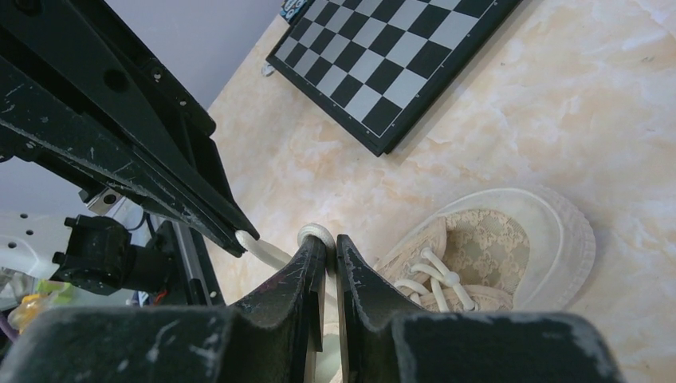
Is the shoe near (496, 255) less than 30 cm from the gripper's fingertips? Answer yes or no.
Yes.

